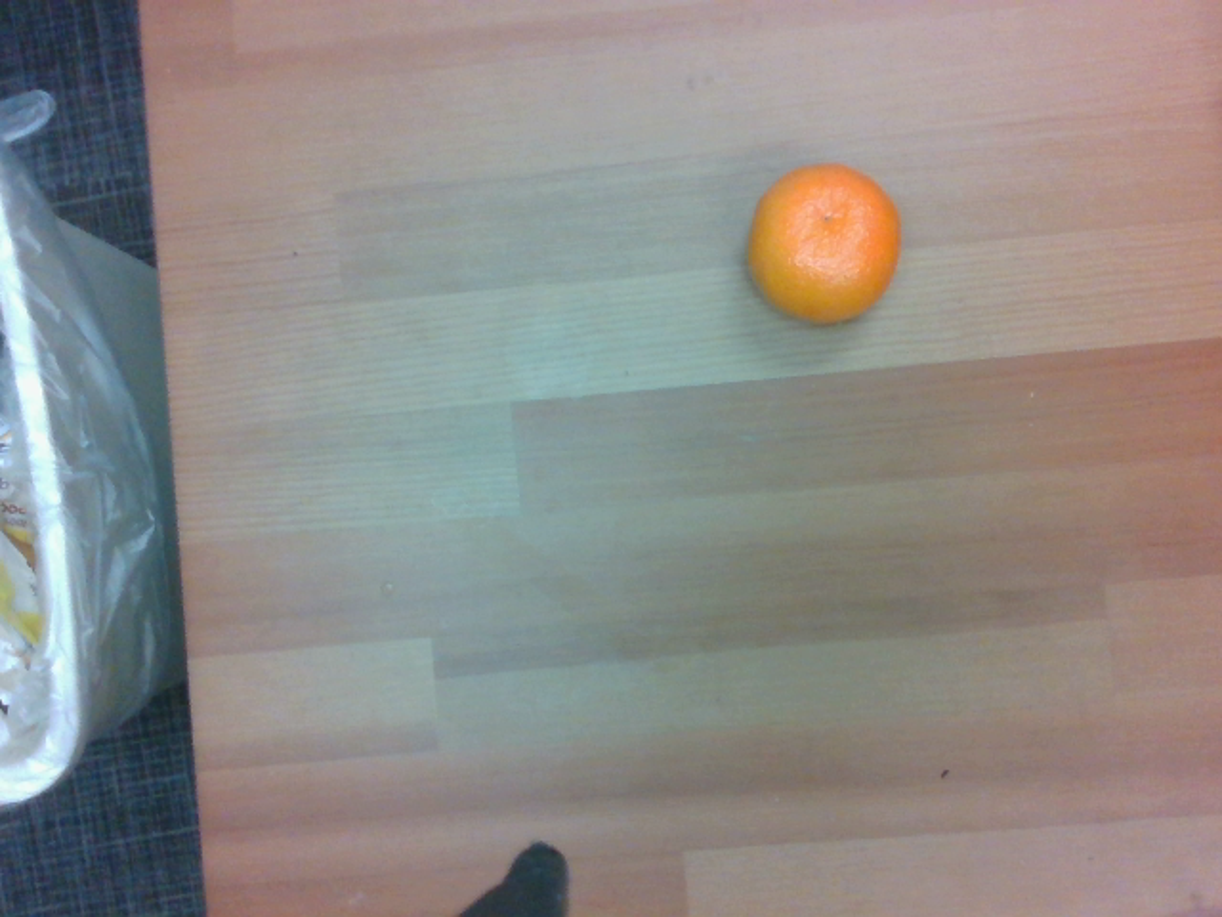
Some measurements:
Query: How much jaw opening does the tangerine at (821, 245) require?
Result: It's about 52 mm across.
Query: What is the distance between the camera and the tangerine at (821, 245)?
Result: I'd say 396 mm.
